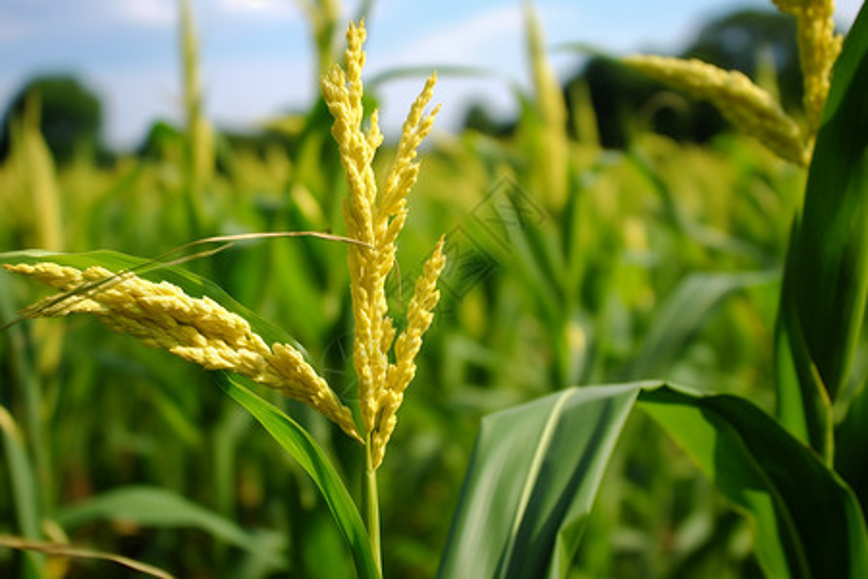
The yellow corn tassel at [377, 228] and the spot at [512, 468] sit about 20.2 centimetres from each other.
A string stretched from the spot at [811, 385] to the spot at [859, 83] would measure 20.6 centimetres.
From where the picture was taken, the yellow corn tassel at [377, 228] is about 57.6 centimetres away.
In this image, the depth of the spot at [851, 296] is roughly 70.7 centimetres.
The spot at [512, 468] sits 68.3 centimetres from the camera.
